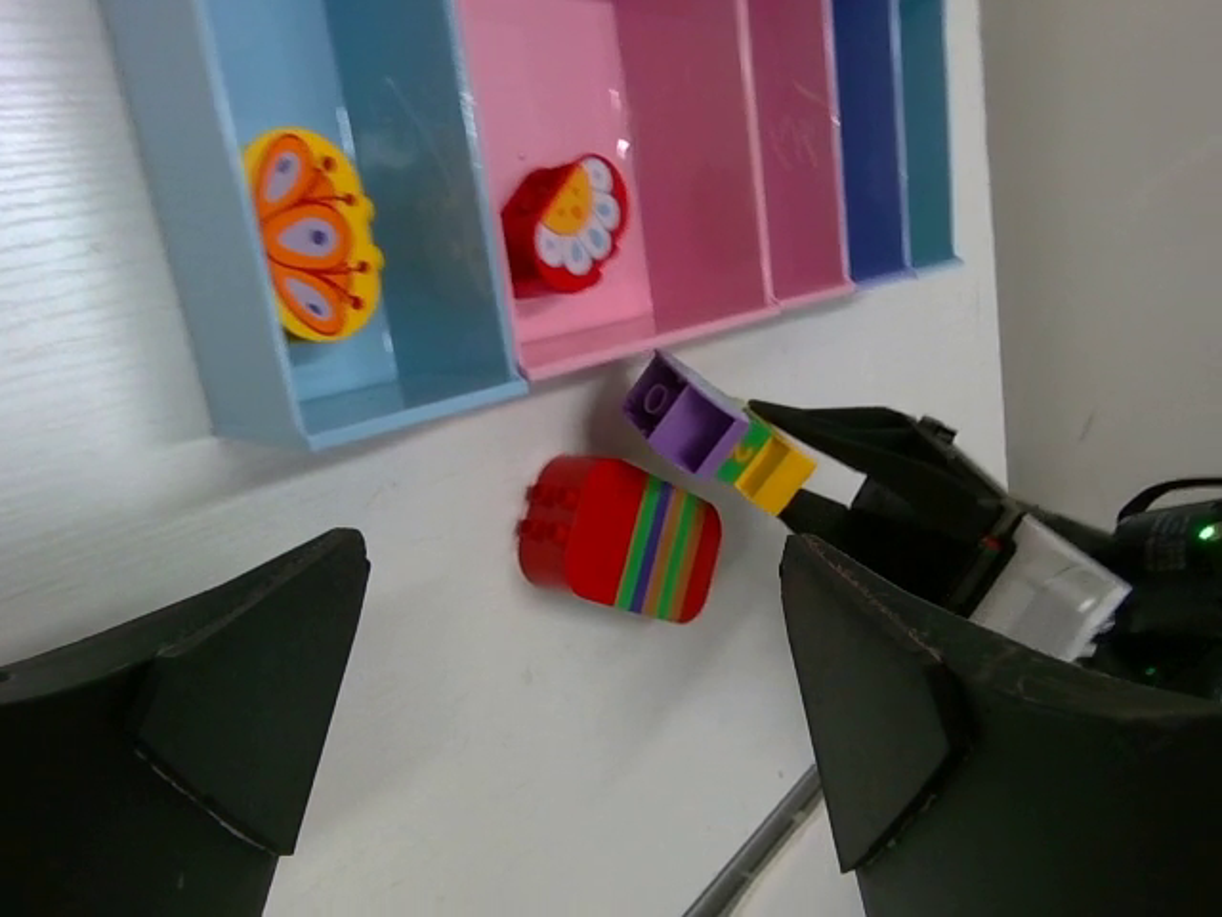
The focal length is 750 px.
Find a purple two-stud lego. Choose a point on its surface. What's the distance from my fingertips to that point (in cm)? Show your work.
Where the fingertips would meet: pixel (569, 550), depth ≈ 14.9 cm
Purple two-stud lego: pixel (694, 425), depth ≈ 32.9 cm
Forward = object depth - fingertip depth = 32.9 - 14.9 = 18.0 cm
Right of the fingertips ≈ 4.8 cm
Down from the fingertips ≈ -3.5 cm
Total distance = √(forward² + right² + down²) = √(18.0² + 4.8² + (-3.5)²) = 19.0 cm
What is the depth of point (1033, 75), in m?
0.74
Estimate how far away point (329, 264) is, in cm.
23.2
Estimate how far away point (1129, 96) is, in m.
0.70
